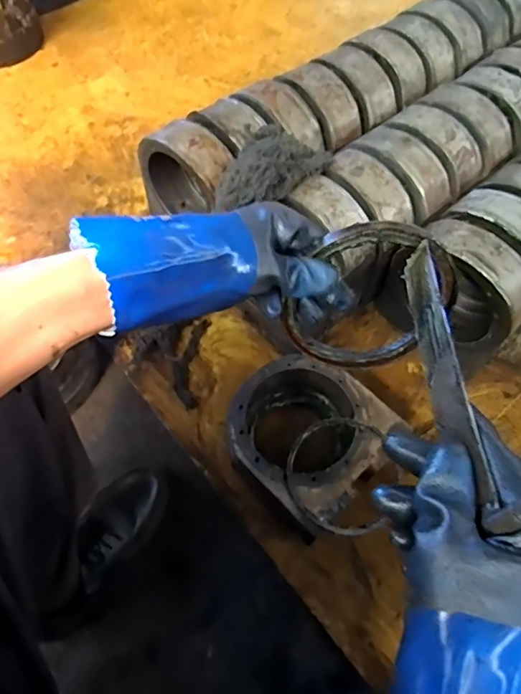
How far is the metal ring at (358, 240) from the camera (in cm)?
44.8
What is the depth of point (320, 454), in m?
0.744
